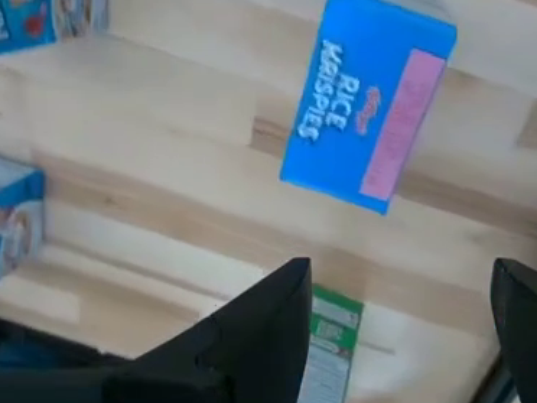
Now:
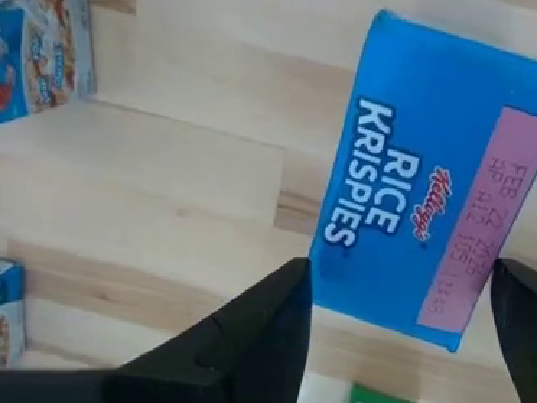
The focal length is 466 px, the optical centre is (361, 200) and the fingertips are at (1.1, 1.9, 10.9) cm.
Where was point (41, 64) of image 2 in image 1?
[66, 2]
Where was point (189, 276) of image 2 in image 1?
[182, 187]
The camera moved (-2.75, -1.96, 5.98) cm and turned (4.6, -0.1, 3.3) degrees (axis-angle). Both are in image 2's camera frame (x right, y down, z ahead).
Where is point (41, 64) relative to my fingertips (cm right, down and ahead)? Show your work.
In image 1: (66, 2)
Lens distortion: small
Corrected for the turn = (66, 2) rotated by (-4.6, 0.1, -3.3) degrees = (66, 62)
Parallax in x = 66 − 41 = 25 px
Pixels from centre = 66 − 361 = -295 px
Depth = (focal length × move right − pixels from centre × move ahead) ÷ parallax = (466 × (-2.75) − (-295) × 5.98) ÷ 25 = (-1281.5 − (-1764.1)) ÷ 25 = 482.6 ÷ 25 = 19.3 cm
Right of the camera ≈ -13.5 cm
Down from the camera ≈ -5.7 cm
Offset = (right, down, depth) − fingertips = (-13.5, -5.7, 19.3) − (1.1, 1.9, 10.9) = (-14.6, -7.6, 8.4) cm
Would the fingertips close on that exact spot? no
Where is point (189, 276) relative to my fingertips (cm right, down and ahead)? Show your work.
In image 1: (182, 187)
Lens distortion: small
Corrected for the turn = (182, 187) rotated by (-4.6, 0.1, -3.3) degrees = (183, 235)
Parallax in y = 235 − 276 = -41 px
Pixels from centre = 235 − 200 = 35 px
Depth = (focal length × move down − pixels from centre × move ahead) ÷ parallax = (466 × (-1.96) − 35 × 5.98) ÷ (-41) = (-913.36 − 209.3) ÷ (-41) = -1122.66 ÷ (-41) = 27.4 cm
Right of the camera = (x − centre x) × depth ÷ focal length = (189 − 361) × 27.4 ÷ 466 = -10.1 cm
Down from the camera = (y − centre y) × depth ÷ focal length = (276 − 200) × 27.4 ÷ 466 = 4.5 cm
Offset = (right, down, depth) − fingertips = (-10.1, 4.5, 27.4) − (1.1, 1.9, 10.9) = (-11.2, 2.6, 16.5) cm
Would the fingertips close on that exact spot? no
